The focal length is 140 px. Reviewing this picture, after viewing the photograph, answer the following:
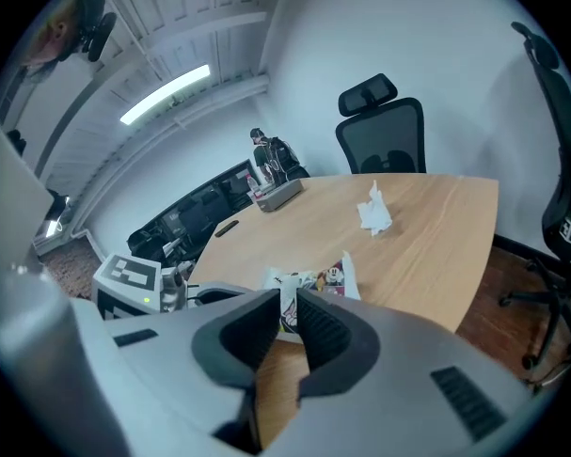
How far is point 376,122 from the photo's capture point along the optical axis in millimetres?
591

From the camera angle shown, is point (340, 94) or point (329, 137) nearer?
point (340, 94)

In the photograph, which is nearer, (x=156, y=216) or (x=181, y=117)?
(x=181, y=117)

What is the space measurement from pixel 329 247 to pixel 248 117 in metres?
3.23

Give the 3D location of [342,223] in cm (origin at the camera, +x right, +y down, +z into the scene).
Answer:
(13.3, -1.1, 31.5)

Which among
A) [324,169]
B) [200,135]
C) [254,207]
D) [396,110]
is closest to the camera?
[396,110]

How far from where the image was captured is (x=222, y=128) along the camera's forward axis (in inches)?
91.20

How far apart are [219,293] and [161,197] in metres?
3.42

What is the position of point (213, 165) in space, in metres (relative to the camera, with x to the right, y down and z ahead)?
(-1.461, -1.265, 2.524)

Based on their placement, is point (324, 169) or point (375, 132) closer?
point (375, 132)

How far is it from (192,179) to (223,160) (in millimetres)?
744

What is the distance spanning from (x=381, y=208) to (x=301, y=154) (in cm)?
237.5

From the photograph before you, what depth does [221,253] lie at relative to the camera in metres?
0.51

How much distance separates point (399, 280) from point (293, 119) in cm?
248.9

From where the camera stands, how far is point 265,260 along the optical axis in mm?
336

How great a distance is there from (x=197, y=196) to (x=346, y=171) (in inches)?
111.07

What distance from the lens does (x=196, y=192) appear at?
2631mm

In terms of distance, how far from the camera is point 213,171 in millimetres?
2567

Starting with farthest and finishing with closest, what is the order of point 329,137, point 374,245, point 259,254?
point 329,137 → point 259,254 → point 374,245

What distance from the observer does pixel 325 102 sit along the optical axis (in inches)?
48.80

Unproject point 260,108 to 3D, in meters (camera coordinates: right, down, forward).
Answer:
(-0.505, -2.342, 2.241)

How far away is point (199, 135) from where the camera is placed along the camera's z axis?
7.360 ft

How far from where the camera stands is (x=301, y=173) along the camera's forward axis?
177.4cm
